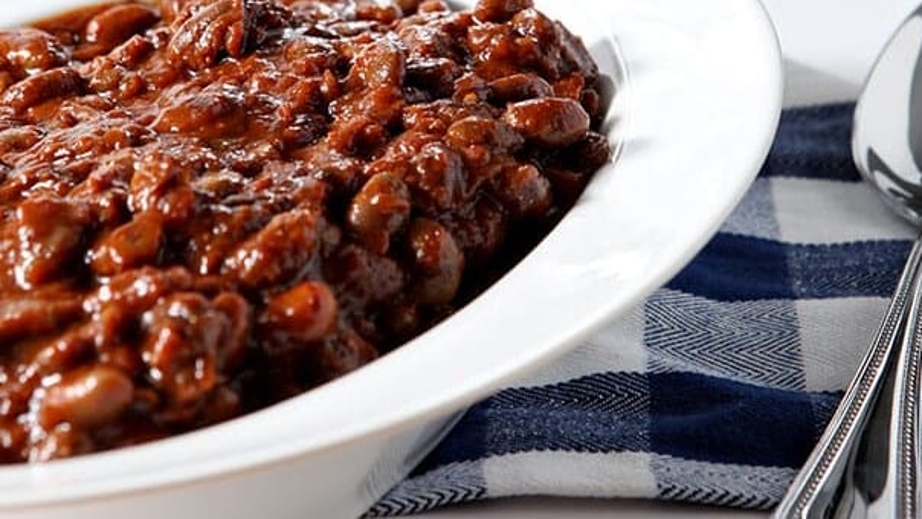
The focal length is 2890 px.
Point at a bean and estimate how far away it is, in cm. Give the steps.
Location: (86, 397)
Endpoints: (35, 412), (133, 385)
Size in pixels = √((133 − 35)² + (412 − 385)²) = 102 px
Real size ≈ 1.5 cm
Depth = focal length × real size ÷ size in pixels = 2890 × 1.5 ÷ 102 = 42.5 cm
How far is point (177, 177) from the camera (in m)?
0.458
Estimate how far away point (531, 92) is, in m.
0.499
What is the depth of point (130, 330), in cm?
44.0
